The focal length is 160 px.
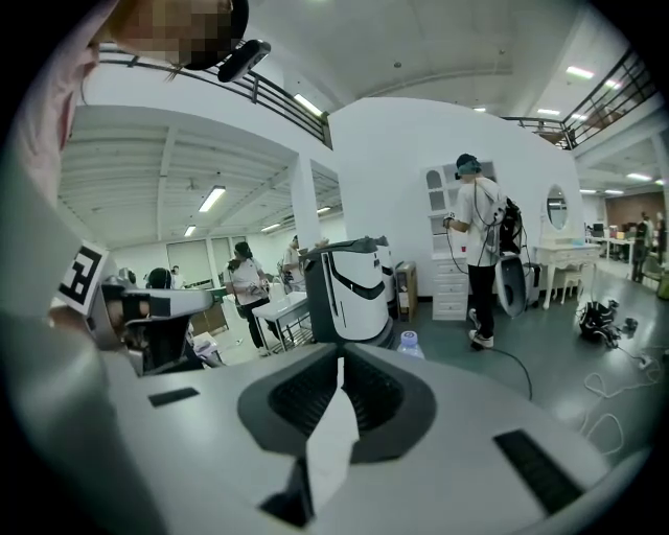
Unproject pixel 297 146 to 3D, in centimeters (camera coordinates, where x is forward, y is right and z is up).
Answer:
(173.7, -57.6, 156.2)

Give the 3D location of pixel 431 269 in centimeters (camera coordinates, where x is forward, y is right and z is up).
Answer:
(205.7, 127.0, -4.5)

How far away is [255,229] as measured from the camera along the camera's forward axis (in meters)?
5.194

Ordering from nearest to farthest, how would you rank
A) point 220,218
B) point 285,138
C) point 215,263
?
point 285,138
point 220,218
point 215,263

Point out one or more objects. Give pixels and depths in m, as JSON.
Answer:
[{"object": "white-and-black machine", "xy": [355, 288], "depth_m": 1.210}]

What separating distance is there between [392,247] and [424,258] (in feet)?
1.634

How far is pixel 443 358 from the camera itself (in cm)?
106.4

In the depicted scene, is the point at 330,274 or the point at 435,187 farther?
the point at 435,187

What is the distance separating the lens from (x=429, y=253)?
203.1cm

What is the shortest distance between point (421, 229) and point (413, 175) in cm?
78.1

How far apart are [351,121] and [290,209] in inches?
122.62

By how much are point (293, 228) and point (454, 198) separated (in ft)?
14.671

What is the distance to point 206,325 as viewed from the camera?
93.31 inches

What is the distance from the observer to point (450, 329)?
55.29 inches

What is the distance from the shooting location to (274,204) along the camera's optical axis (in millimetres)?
4028

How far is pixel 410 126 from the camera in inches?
69.43

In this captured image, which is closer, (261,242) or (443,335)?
(443,335)

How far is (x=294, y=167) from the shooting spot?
182.6 cm
